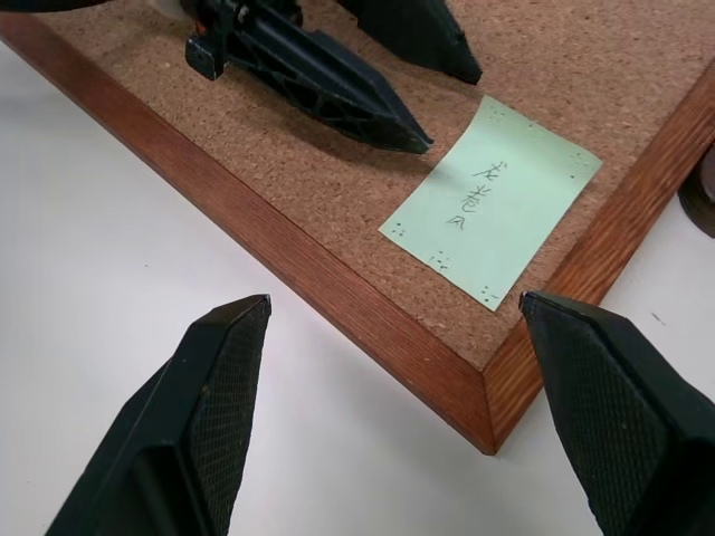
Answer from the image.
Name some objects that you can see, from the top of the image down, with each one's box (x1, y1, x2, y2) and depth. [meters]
1. wood-framed cork board: [0, 0, 715, 453], 0.186 m
2. green sticky note: [380, 96, 601, 310], 0.165 m
3. dark brown round object: [679, 145, 715, 238], 0.170 m

